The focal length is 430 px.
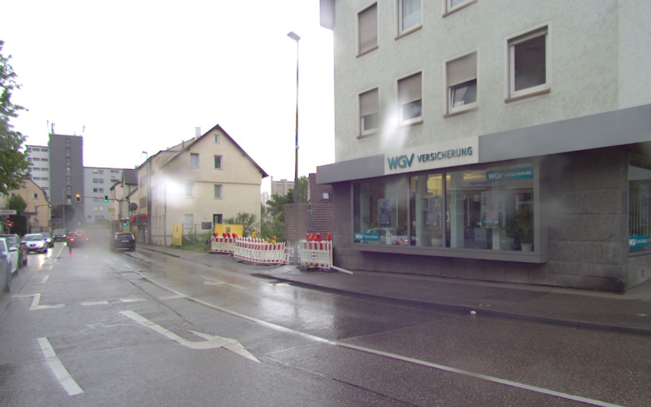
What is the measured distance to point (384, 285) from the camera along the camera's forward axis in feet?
38.0

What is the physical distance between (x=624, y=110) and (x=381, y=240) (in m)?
7.53

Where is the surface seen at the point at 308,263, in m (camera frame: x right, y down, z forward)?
(-0.63, 2.22, 16.39)

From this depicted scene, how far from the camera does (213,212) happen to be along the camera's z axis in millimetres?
43326

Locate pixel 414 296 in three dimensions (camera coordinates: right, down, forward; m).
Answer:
(2.04, 2.06, 9.73)

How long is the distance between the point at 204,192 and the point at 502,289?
3684 centimetres

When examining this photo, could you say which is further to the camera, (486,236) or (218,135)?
(218,135)

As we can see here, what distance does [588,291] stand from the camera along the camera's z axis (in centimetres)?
889

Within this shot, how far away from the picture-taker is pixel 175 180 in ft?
136

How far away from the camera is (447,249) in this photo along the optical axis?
1155 centimetres

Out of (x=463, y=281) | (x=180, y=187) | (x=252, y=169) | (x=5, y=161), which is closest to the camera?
(x=463, y=281)

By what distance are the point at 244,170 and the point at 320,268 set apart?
31.0 m

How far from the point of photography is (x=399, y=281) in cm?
1214

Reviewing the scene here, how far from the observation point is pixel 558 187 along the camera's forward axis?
953 cm

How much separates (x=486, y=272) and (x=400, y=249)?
109 inches

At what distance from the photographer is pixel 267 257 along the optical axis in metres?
20.8

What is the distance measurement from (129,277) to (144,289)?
3.91m

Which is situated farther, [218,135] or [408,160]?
[218,135]

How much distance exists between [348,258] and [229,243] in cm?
1401

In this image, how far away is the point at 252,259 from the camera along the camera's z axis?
22.3 m

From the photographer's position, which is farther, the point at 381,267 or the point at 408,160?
the point at 381,267

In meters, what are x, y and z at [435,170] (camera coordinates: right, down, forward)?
(3.05, -0.90, 11.90)

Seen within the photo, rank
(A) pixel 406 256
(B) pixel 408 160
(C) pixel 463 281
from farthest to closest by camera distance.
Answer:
(A) pixel 406 256 > (B) pixel 408 160 > (C) pixel 463 281
